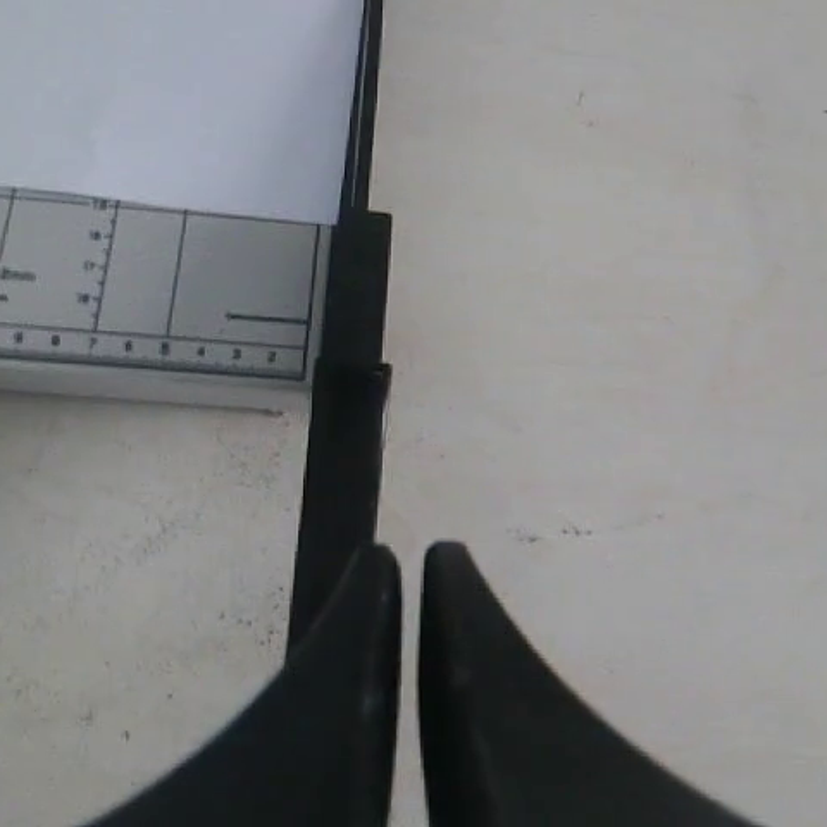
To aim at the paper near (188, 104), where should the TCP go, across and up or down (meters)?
Jog 0.070 m to the left and 0.059 m up.

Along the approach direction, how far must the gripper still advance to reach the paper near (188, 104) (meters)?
0.183 m along the approach axis.

